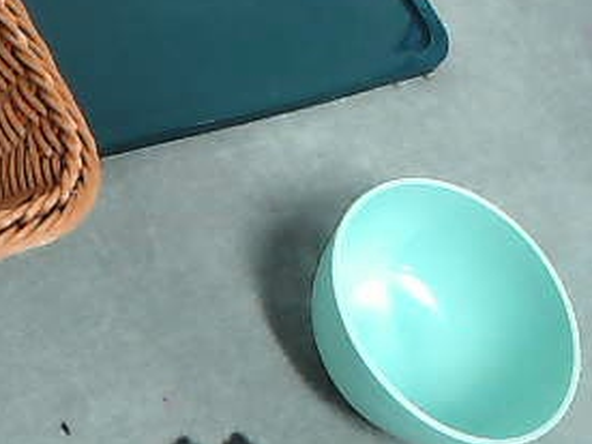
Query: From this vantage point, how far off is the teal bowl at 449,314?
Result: Around 46.7 centimeters.
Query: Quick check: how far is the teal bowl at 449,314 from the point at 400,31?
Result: Straight line: 18.0 centimeters.
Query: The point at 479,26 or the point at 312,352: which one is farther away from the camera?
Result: the point at 479,26
